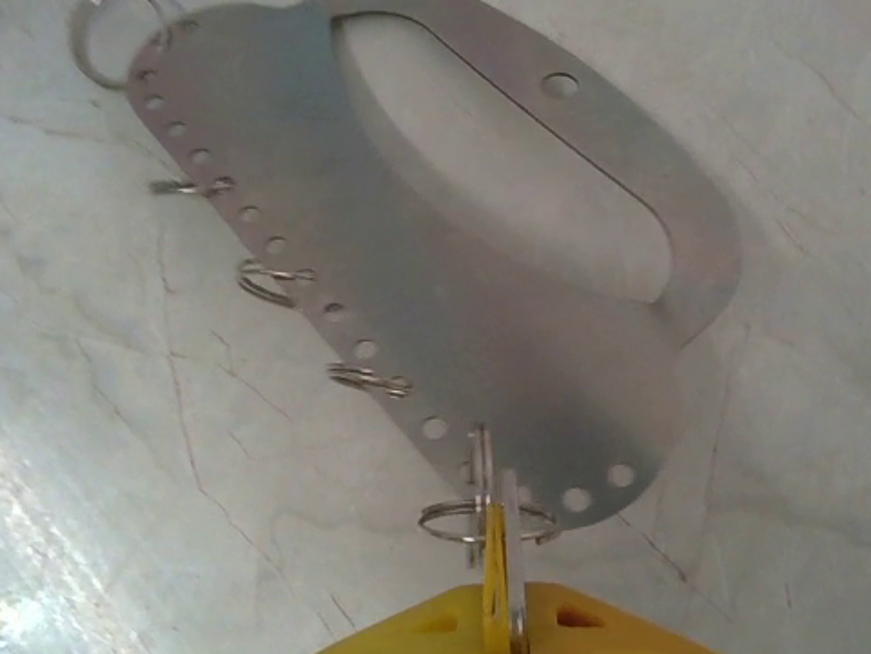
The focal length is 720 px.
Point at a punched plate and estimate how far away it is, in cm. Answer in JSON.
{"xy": [565, 367], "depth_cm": 16.0}
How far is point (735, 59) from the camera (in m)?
0.175
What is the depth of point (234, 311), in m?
0.159
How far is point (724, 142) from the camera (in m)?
0.171
